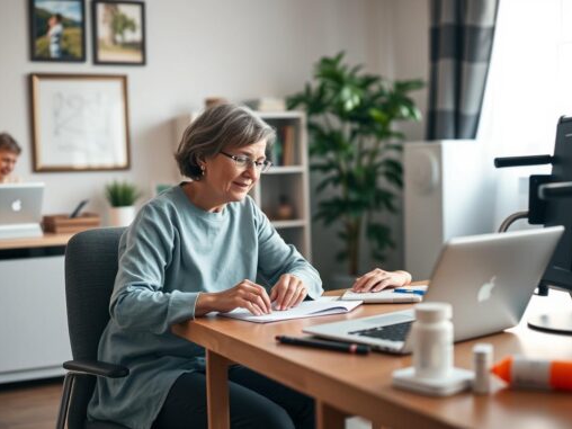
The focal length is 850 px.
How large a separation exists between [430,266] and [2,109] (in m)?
2.41

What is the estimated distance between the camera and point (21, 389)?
412 centimetres

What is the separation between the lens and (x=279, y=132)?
4.94 m

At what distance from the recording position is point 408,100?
15.8 feet

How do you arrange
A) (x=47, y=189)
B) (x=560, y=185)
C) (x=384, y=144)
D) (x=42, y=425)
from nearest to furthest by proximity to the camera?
1. (x=560, y=185)
2. (x=42, y=425)
3. (x=47, y=189)
4. (x=384, y=144)

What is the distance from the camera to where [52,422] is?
140 inches

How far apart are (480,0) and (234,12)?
4.82 feet

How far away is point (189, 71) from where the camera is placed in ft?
16.2

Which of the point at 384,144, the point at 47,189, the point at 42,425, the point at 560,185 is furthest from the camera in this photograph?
the point at 384,144

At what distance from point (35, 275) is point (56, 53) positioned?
4.17 ft

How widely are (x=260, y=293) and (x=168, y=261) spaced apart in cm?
34

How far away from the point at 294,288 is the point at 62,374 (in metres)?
2.58

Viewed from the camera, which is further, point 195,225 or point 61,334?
point 61,334

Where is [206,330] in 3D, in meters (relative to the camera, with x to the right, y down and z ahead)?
(-0.16, 0.23, 1.72)

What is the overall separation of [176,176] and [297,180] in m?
0.70

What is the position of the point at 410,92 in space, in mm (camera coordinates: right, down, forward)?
(779, -761, 5307)

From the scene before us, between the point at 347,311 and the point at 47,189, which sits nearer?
the point at 347,311

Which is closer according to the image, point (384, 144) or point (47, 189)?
point (47, 189)

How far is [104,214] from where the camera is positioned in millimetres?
4733

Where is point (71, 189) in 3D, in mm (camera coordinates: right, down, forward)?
(-1174, -136, 4648)

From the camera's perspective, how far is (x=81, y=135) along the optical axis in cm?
465

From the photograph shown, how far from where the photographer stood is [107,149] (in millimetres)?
4718

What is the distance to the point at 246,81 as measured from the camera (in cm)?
510
